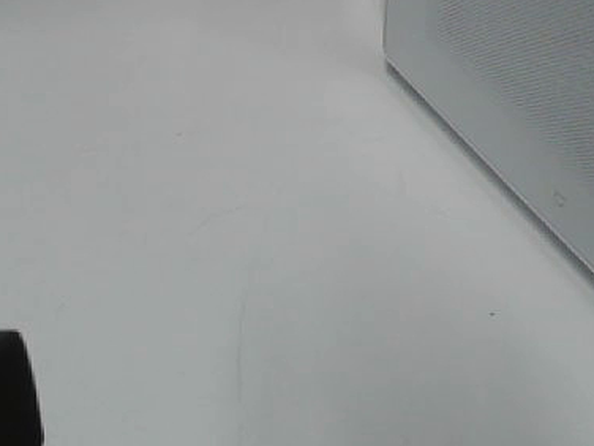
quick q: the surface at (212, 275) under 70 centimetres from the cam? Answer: Yes
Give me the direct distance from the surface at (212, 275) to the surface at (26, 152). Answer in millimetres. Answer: 160
